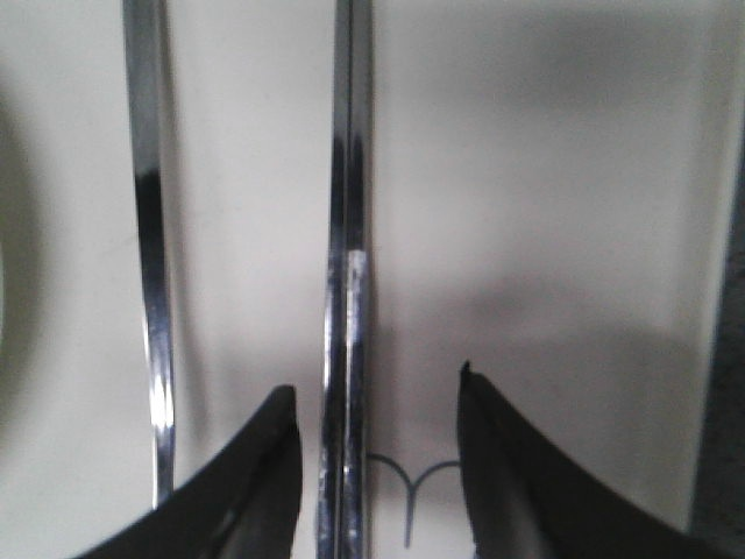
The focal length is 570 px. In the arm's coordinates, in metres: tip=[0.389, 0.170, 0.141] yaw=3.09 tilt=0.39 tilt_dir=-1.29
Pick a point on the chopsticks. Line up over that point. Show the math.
Chopsticks: pixel (347, 292)
Spot straight below the gripper: (397, 393)
Gap right in the picture ≈ -0.011 m
Gap up in the picture ≈ 0.025 m
Picture right, in the arm's axes = (cos(yaw), sin(yaw)) = (cos(3.09), sin(3.09)) = (-0.999, 0.052)
Picture up, in the arm's axes = (-sin(yaw), cos(yaw)) = (-0.052, -0.999)
Move = gap right × picture right + gap up × picture up = -0.011 × (-0.999, 0.052) + 0.025 × (-0.052, -0.999) = (0.010, -0.026) m
New position = tip + move = (0.389, 0.170) + (0.010, -0.026) = (0.399, 0.144) m
Distance to move = √(0.010² + (-0.026)²) = 0.028 m
Lined up before moving (within 0.02 m)? 0.028 ≥ 0.02, so no
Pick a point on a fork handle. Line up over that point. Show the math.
Fork handle: pixel (149, 257)
Spot straight below the gripper: (397, 393)
Gap right in the picture ≈ -0.061 m
Gap up in the picture ≈ 0.036 m
Picture right, in the arm's axes = (cos(yaw), sin(yaw)) = (cos(3.09), sin(3.09)) = (-0.999, 0.052)
Picture up, in the arm's axes = (-sin(yaw), cos(yaw)) = (-0.052, -0.999)
Move = gap right × picture right + gap up × picture up = -0.061 × (-0.999, 0.052) + 0.036 × (-0.052, -0.999) = (0.059, -0.039) m
New position = tip + move = (0.389, 0.170) + (0.059, -0.039) = (0.448, 0.131) m
Distance to move = √(0.059² + (-0.039)²) = 0.071 m
Lined up before moving (within 0.02 m)? 0.071 ≥ 0.02, so no
